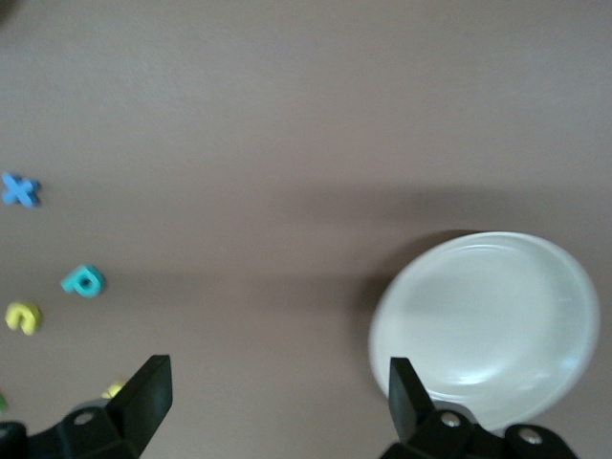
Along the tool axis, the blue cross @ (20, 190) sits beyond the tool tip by 16 cm.
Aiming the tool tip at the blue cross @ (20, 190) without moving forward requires 23 cm left and 8 cm up.
